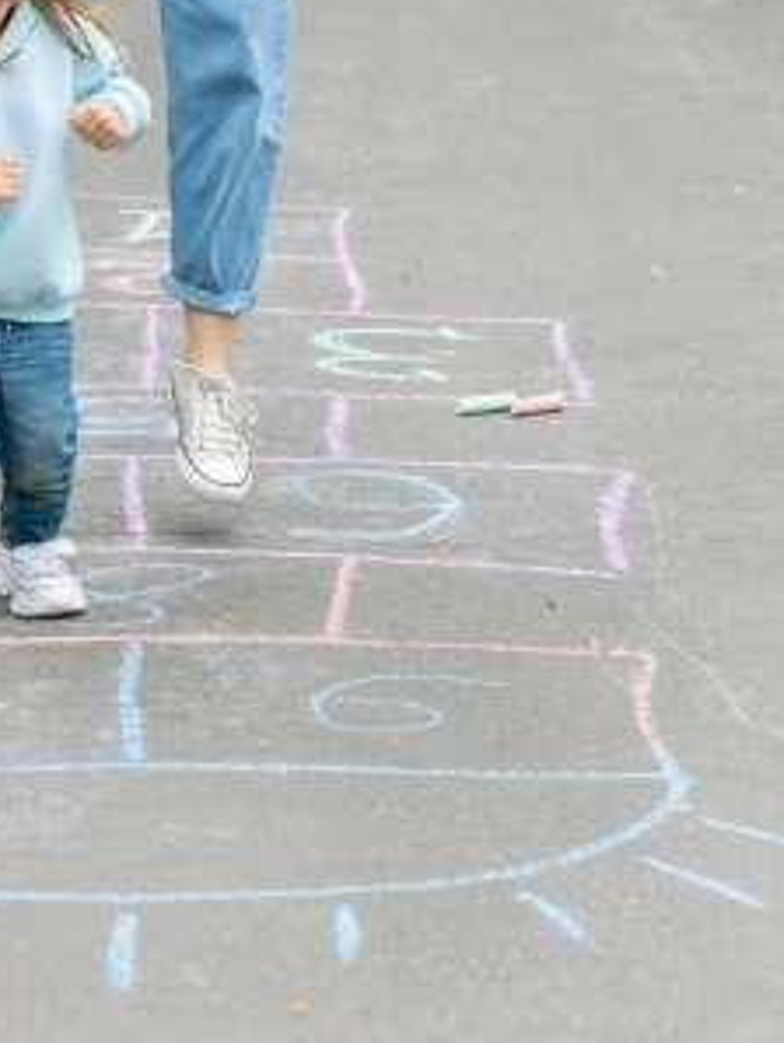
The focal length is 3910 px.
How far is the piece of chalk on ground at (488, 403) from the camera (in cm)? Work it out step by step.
Edge pixels: (456, 405), (527, 403)
True size ≈ 11.1 cm
Apparent size = sqrt((527 - 456)^2 + (405 - 403)^2) = 71 px
Distance from the camera = focal length * true size / apparent size = 3910 * 11.1 / 71 = 611.3 cm
